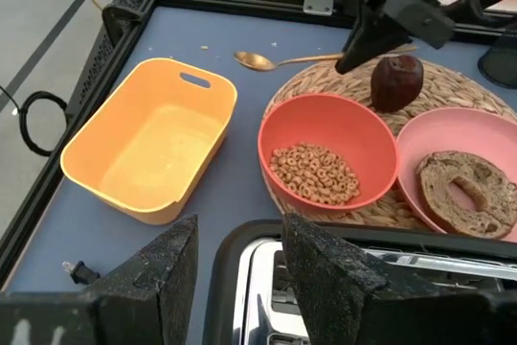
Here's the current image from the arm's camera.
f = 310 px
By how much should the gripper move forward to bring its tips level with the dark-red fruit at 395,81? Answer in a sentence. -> The remaining forward travel before the fingers are even with the dark-red fruit at 395,81 is 0.306 meters.
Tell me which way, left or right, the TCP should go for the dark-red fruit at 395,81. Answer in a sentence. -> The dark-red fruit at 395,81 lies to the gripper's right.
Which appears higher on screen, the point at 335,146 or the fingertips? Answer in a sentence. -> The point at 335,146 is higher in the picture.
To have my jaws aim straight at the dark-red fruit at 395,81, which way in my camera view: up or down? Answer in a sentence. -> As shown by the wrist cam, the gripper reaches the dark-red fruit at 395,81 in aim by moving up.
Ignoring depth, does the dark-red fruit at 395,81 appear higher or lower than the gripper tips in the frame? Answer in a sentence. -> The dark-red fruit at 395,81 is higher in the frame.
